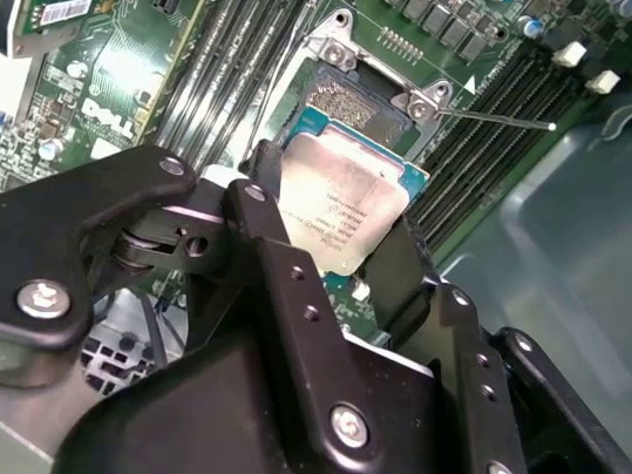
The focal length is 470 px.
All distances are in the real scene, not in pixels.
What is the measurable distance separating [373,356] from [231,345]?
31mm

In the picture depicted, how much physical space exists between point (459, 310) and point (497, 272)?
0.387ft

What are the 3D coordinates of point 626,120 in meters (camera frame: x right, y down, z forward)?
(0.132, -0.050, 0.200)

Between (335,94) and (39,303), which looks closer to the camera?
(39,303)

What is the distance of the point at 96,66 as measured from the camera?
0.21 metres

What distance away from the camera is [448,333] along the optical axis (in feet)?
0.34

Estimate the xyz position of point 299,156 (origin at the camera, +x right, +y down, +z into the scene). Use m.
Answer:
(-0.005, -0.025, 0.146)

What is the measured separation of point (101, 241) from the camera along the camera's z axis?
0.09 m

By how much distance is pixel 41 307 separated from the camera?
6.0 cm

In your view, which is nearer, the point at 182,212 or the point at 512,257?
the point at 182,212

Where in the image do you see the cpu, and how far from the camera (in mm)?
(340, 203), 152 mm

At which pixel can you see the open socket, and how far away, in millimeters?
(352, 97), 217 millimeters

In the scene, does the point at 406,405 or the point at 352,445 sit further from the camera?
the point at 406,405

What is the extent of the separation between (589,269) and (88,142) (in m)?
0.23

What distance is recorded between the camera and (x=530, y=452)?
4.05 inches

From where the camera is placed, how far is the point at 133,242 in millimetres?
100

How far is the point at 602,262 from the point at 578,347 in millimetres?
35

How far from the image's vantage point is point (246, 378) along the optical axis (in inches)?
2.81

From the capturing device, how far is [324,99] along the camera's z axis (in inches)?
8.56
